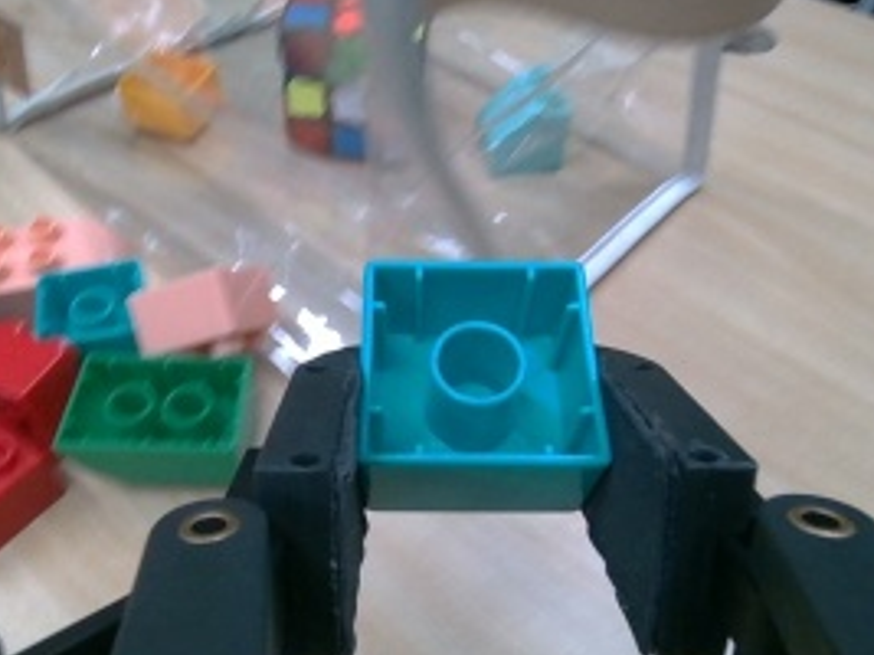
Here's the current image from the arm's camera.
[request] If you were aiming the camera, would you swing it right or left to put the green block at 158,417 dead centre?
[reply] Left
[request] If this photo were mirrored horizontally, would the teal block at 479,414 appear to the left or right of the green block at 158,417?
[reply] Left
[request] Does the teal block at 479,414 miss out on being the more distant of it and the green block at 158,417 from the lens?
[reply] Yes
